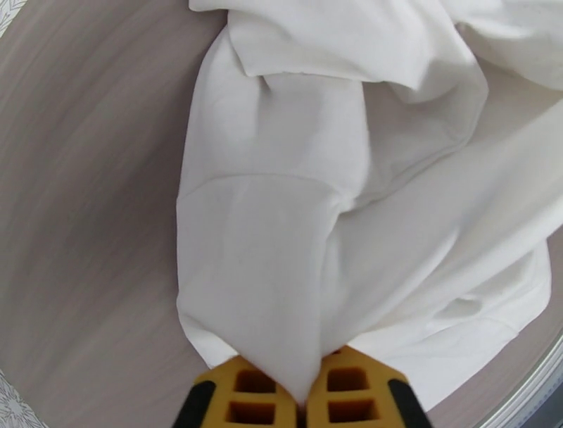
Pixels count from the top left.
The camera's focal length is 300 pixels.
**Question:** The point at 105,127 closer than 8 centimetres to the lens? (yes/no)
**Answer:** No.

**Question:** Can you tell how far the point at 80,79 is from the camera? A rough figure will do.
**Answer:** Roughly 15 centimetres.

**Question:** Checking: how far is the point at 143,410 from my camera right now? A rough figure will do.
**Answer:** Roughly 17 centimetres.

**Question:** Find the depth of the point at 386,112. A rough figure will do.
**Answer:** Roughly 16 centimetres.

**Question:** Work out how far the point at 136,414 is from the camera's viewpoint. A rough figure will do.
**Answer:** Roughly 17 centimetres.

